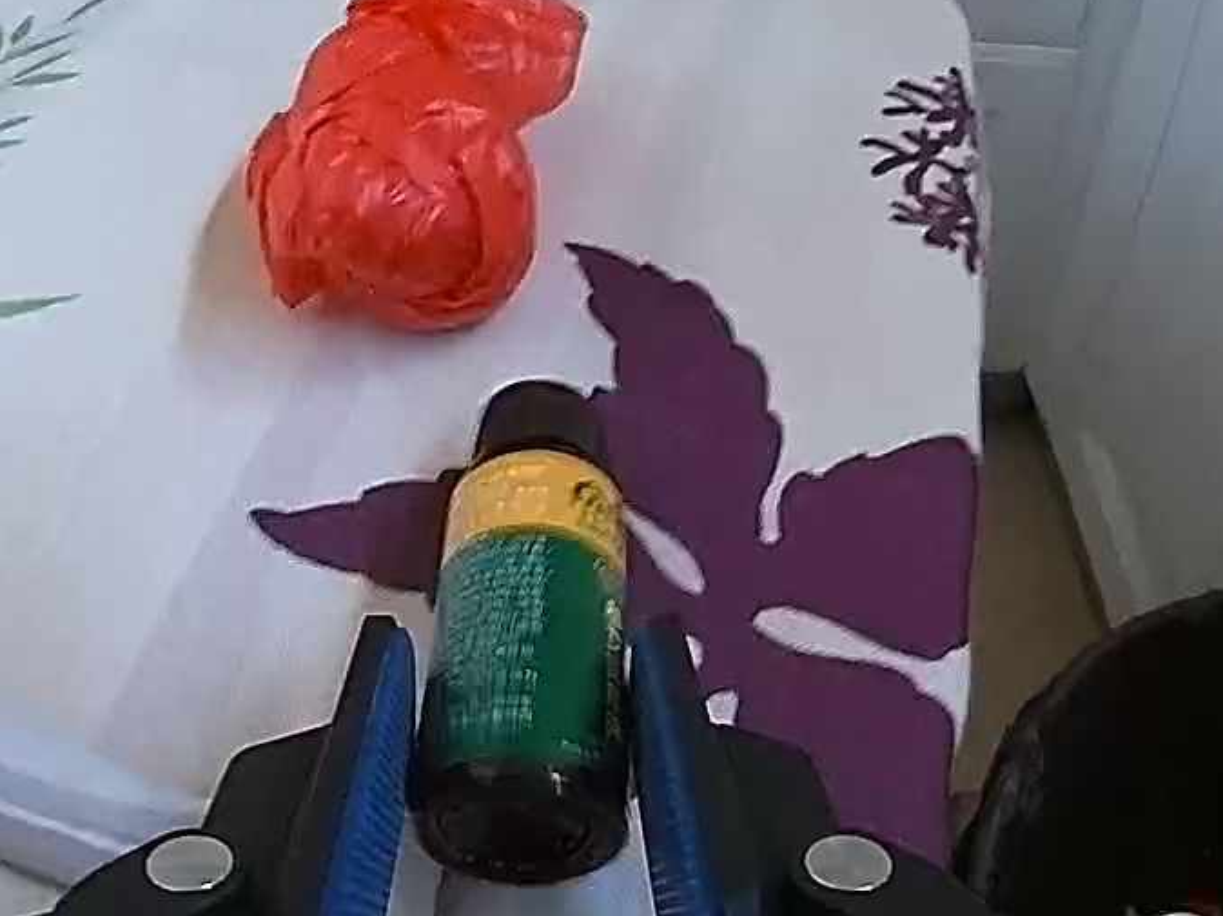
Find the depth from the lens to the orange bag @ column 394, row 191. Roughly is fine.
7 in
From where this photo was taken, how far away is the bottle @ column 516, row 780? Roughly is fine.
4 in
